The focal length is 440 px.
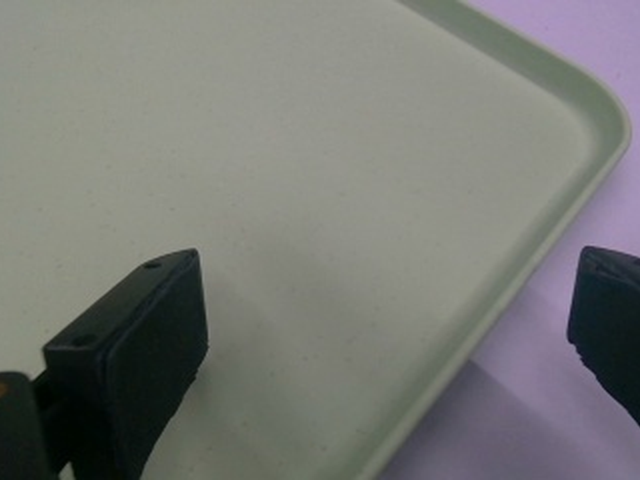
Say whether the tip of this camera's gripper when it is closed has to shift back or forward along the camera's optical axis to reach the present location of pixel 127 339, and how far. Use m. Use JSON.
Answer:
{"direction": "back", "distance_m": 0.049}

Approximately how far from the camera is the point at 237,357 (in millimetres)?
112

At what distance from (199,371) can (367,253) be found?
5.7 centimetres

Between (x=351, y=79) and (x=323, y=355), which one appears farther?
(x=351, y=79)

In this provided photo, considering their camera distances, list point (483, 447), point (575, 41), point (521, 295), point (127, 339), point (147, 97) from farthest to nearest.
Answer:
1. point (575, 41)
2. point (147, 97)
3. point (521, 295)
4. point (483, 447)
5. point (127, 339)

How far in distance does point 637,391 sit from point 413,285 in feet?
0.209

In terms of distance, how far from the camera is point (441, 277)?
130 millimetres

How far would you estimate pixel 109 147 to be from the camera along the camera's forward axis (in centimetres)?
14.3

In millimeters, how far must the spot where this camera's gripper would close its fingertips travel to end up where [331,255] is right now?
23

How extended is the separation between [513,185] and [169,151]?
11.9cm

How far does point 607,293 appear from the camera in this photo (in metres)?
0.078

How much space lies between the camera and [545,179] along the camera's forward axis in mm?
156

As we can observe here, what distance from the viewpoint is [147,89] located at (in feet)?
0.519

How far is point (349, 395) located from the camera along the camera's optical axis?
0.360ft

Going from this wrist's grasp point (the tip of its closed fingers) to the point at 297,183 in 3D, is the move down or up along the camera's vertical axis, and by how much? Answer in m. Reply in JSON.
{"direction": "up", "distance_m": 0.025}

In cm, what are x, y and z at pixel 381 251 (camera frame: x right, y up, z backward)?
(1.9, -0.3, -13.3)

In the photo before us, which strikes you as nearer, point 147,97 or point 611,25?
point 147,97

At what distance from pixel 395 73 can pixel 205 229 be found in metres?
0.105

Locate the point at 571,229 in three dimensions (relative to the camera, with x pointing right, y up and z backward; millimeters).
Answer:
(89, 4, -148)

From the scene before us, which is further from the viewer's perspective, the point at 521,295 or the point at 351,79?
the point at 351,79

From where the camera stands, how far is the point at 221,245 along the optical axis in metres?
0.128

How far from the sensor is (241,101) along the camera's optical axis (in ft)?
0.528

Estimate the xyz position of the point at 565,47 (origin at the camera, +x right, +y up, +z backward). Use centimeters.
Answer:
(12.5, 9.8, -21.2)

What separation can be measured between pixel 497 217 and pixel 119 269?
11.8 cm

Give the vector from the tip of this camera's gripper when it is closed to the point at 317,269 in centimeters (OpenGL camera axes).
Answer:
(-1.7, -0.2, -1.6)

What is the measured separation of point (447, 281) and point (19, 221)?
0.404ft

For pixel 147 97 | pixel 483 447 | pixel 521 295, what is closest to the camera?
pixel 483 447
